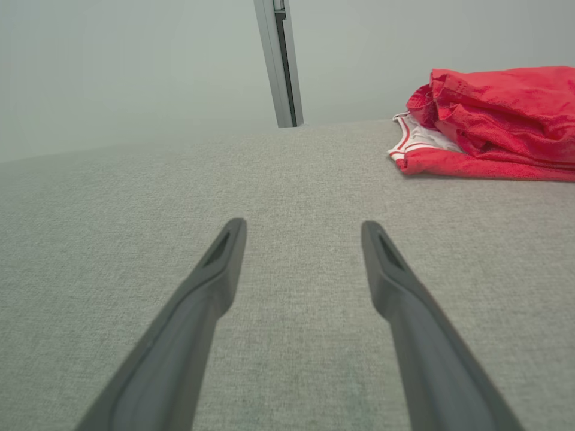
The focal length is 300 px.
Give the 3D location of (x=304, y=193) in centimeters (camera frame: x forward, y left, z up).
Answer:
(26.4, -1.5, 2.0)

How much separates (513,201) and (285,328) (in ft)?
0.651

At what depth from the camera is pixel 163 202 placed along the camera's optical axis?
0.291 m

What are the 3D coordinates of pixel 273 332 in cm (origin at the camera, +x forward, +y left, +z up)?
(16.9, 0.8, -6.6)

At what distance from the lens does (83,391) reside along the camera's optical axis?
0.541 ft

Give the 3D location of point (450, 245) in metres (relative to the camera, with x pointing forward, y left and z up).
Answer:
(0.193, -0.111, -0.020)

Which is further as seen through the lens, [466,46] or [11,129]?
[11,129]

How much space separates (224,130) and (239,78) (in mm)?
134

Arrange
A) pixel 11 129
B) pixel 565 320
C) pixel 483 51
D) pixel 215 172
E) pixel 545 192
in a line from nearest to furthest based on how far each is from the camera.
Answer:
pixel 565 320 → pixel 545 192 → pixel 215 172 → pixel 483 51 → pixel 11 129

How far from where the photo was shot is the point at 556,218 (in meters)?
0.197

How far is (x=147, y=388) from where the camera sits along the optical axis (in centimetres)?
5.6

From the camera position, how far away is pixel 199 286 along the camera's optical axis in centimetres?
7.8

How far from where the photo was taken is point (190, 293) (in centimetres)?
7.5

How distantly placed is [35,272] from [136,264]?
89 millimetres

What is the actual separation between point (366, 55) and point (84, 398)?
68.8cm

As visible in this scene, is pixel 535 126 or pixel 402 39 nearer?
pixel 535 126

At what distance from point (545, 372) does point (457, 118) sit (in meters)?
0.191

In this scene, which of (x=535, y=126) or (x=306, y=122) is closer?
(x=535, y=126)

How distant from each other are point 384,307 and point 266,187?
0.689 ft

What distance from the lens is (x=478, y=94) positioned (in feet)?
0.776

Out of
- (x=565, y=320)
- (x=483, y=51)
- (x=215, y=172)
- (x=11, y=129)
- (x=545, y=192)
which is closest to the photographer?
(x=565, y=320)

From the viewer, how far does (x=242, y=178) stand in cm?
30.3

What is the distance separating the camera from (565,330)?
0.141 metres
